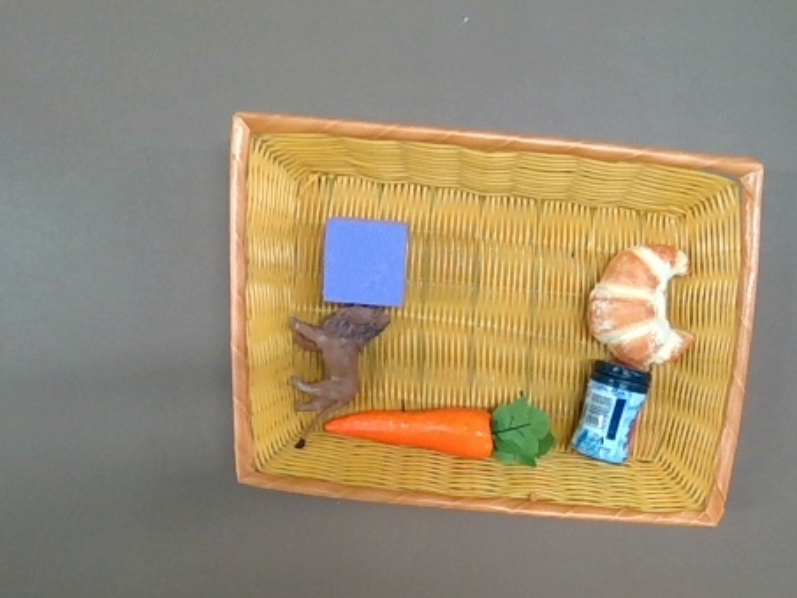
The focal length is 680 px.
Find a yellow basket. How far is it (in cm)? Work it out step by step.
Pixel: (518, 218)
Endpoints: (232, 299), (749, 345)
Apparent span = sqrt((749 - 232)**2 + (345 - 299)**2) = 519 px
True span ~ 39.3 cm
Depth = focal length * true span / apparent span = 680 * 39.3 / 519 = 51.5 cm
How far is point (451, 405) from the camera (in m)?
0.590
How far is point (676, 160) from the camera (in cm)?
49.5
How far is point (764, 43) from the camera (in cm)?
54.6
